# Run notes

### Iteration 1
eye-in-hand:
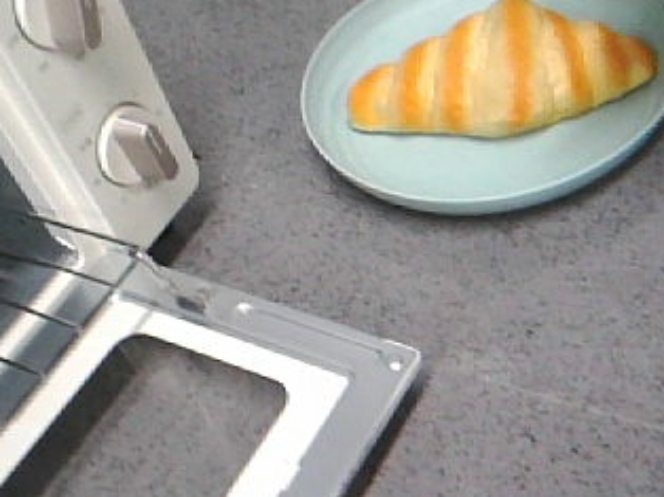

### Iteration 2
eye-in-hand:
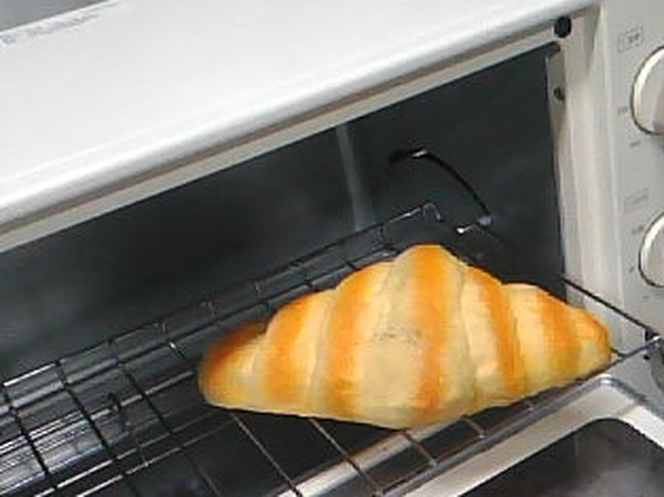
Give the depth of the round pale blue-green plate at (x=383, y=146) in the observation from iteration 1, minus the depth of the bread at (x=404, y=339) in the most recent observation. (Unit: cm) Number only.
17.2
